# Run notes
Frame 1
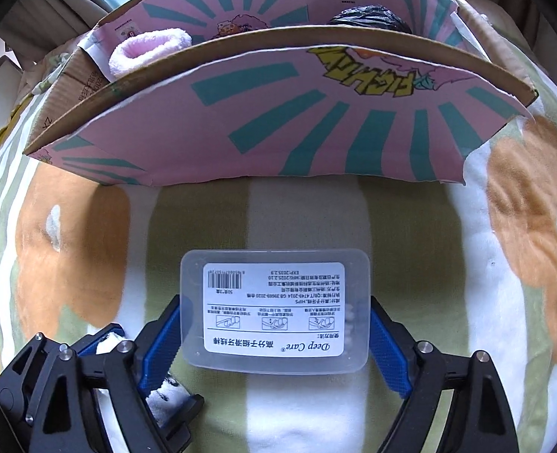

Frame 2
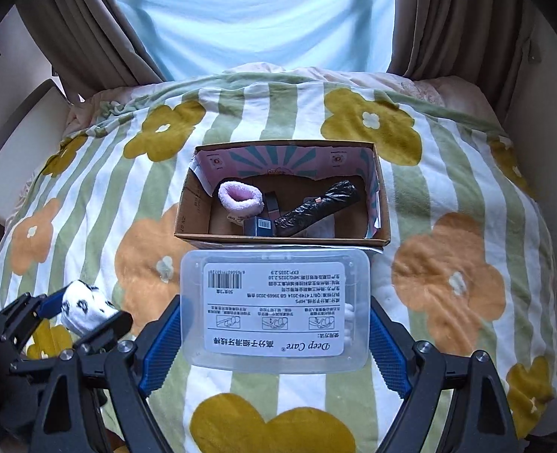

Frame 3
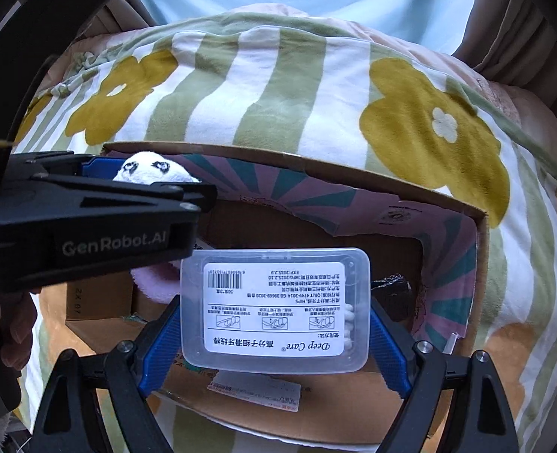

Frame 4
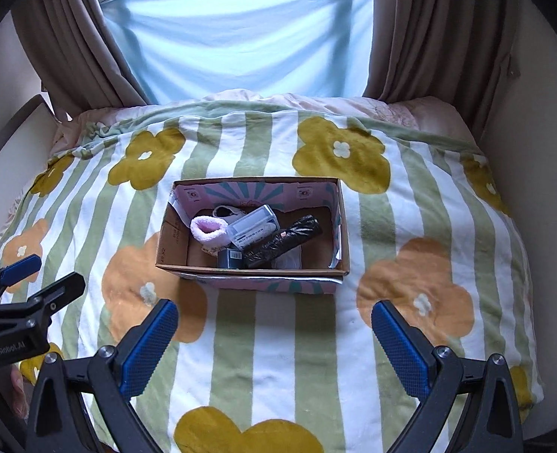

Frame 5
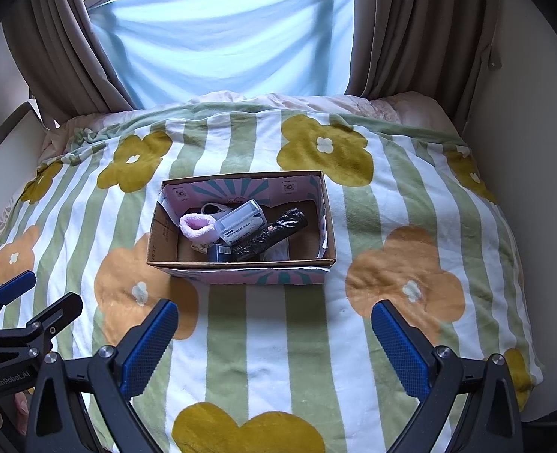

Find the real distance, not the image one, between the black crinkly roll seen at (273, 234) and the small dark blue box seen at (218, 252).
about 4.1 inches
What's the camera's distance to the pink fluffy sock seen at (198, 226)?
about 16.2 inches
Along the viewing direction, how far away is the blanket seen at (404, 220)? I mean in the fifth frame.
about 17.0 inches
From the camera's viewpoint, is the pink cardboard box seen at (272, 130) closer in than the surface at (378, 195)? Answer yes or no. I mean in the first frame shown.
yes
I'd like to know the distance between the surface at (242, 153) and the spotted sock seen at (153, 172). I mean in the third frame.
about 2.2 inches
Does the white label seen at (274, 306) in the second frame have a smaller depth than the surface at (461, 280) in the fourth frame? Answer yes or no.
yes
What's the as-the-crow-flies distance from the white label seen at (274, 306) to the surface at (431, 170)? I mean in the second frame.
about 18.5 inches
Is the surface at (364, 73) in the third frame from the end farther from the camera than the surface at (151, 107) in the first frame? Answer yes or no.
yes
